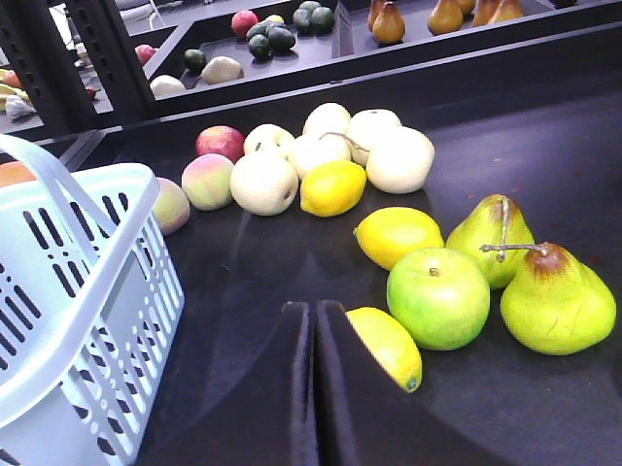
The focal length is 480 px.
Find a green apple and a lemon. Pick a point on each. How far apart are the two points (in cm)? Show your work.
Green apple: pixel (437, 286), depth ≈ 36.3 cm
Lemon: pixel (387, 340), depth ≈ 35.3 cm
Offset in the image plane ≈ 5.5 cm
Depth offset = 36.3 - 35.3 = 1.0 cm
Distance = √(offset in the image plane² + depth offset²) = √(5.5² + 1.0²) = 5.6 cm
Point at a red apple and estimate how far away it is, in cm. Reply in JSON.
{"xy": [224, 140], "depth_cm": 70.7}
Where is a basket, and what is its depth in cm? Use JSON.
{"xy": [91, 296], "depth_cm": 30.1}
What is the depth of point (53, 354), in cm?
26.0
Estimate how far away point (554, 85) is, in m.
0.764
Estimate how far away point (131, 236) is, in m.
0.365
